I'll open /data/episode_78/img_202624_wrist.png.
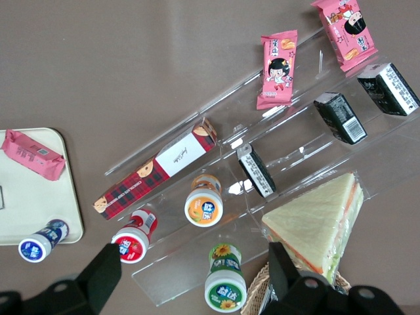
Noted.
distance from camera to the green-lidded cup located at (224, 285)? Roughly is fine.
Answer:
319 millimeters
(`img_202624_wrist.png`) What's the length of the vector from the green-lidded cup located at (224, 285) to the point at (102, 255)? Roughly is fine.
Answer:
239 millimeters
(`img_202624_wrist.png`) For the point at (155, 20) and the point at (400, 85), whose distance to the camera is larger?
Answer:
the point at (155, 20)
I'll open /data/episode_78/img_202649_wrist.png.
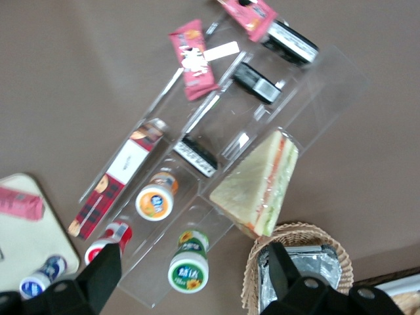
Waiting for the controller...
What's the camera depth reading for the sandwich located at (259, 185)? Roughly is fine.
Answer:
313 millimeters
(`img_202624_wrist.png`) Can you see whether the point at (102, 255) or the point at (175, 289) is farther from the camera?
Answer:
the point at (175, 289)
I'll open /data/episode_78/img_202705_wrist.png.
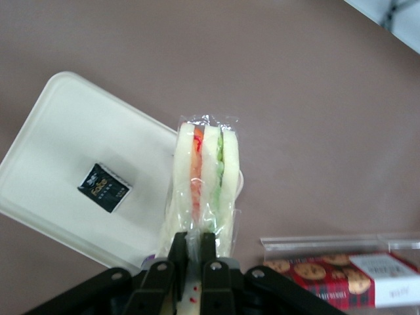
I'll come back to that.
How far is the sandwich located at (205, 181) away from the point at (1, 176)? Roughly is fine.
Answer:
456 millimeters
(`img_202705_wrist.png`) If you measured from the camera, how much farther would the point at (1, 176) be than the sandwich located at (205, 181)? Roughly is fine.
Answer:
271 millimeters
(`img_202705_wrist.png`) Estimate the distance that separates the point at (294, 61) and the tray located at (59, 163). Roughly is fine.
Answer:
463 millimeters
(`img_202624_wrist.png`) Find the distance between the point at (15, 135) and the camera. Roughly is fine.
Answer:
504 millimeters
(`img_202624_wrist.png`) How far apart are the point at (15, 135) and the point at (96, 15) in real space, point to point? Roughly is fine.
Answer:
289 millimeters
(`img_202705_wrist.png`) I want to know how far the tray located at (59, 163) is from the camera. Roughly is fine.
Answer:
447 millimeters
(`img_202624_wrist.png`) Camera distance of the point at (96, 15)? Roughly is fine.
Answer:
459 millimeters
